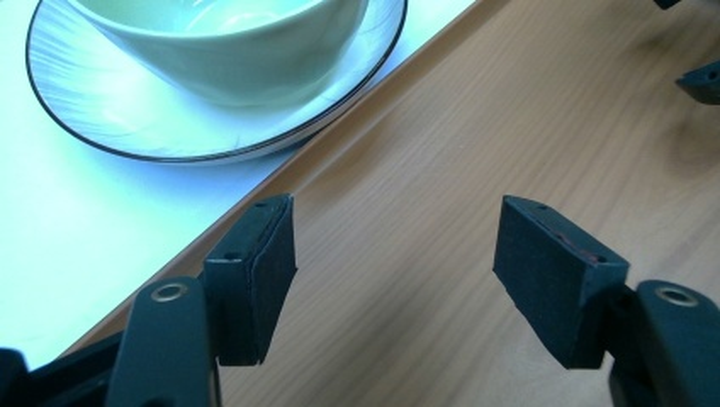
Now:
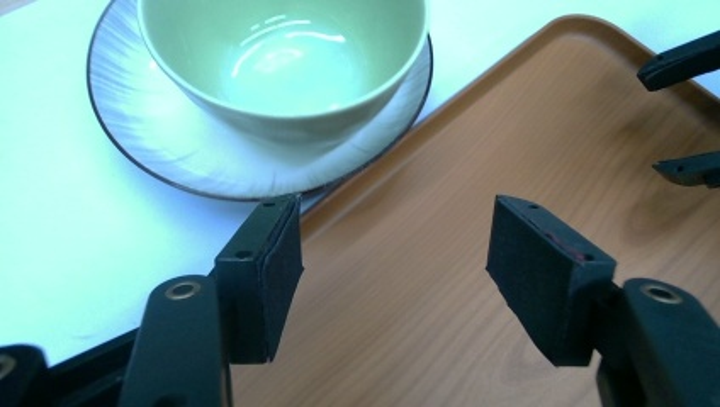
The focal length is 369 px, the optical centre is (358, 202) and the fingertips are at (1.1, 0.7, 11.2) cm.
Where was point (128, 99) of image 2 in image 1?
[70, 75]
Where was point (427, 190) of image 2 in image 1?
[416, 140]
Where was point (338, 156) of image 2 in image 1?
[307, 111]
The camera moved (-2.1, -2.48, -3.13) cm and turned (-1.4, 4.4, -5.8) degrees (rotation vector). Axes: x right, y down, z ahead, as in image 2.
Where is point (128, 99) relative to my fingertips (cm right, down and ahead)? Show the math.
In image 1: (70, 75)
Lens distortion: small
Without the rotation = (70, 75) rotated by (1.4, -4.4, 5.8) degrees = (34, 24)
Parallax in x = 34 - 128 = -94 px
Pixels from centre = 34 - 358 = -324 px
Depth = (focal length · move right - pixels from centre · move ahead) / parallax = (369 · (-2.1) - (-324) · (-3.13)) / (-94) = (-774.9 - 1014.12) / (-94) = -1789.02 / (-94) = 19.0 cm
Right of the camera ≈ -12.0 cm
Down from the camera ≈ -5.4 cm
From the fingertips = (right, down, depth) - fingertips = (-12.0, -5.4, 19.0) - (1.1, 0.7, 11.2) = (-13.1, -6.1, 7.8) cm
Between the fingers? no
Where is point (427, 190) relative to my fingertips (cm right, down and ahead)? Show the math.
In image 1: (416, 140)
Lens distortion: small
Without the rotation = (416, 140) rotated by (1.4, -4.4, 5.8) degrees = (394, 136)
Parallax in y = 136 - 190 = -54 px
Pixels from centre = 136 - 202 = -66 px
Depth = (focal length · move down - pixels from centre · move ahead) / parallax = (369 · (-2.48) - (-66) · (-3.13)) / (-54) = (-915.12 - 206.58) / (-54) = -1121.7 / (-54) = 20.8 cm
Right of the camera = (x - centre x) · depth / focal length = (427 - 358) · 20.8 / 369 = 3.9 cm
Down from the camera = (y - centre y) · depth / focal length = (190 - 202) · 20.8 / 369 = -0.7 cm
From the fingertips = (right, down, depth) - fingertips = (3.9, -0.7, 20.8) - (1.1, 0.7, 11.2) = (2.8, -1.4, 9.6) cm
Between the fingers? no
